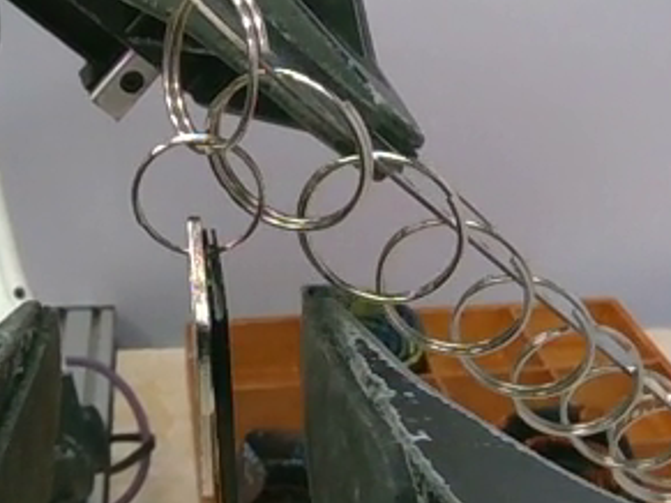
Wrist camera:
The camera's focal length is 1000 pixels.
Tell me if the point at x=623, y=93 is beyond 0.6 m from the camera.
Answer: Yes
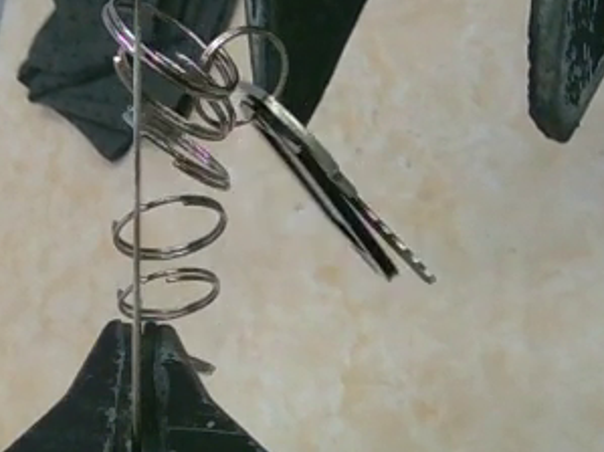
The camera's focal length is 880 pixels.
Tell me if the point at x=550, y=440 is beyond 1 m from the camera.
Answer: No
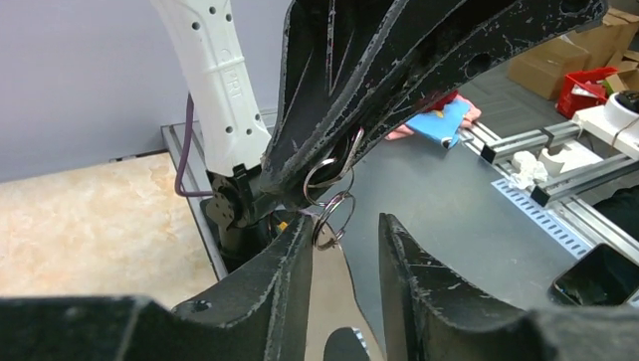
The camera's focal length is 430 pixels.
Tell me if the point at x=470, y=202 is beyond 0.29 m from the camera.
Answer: Yes
